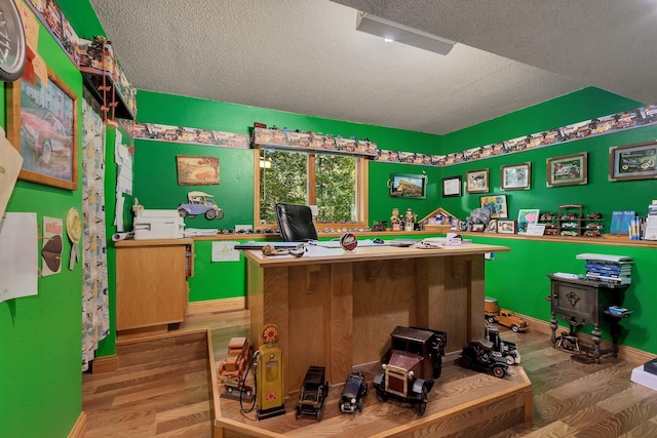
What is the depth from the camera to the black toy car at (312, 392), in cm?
145.3
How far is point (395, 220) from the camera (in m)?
4.37
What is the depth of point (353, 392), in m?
1.51
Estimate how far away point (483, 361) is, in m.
1.90
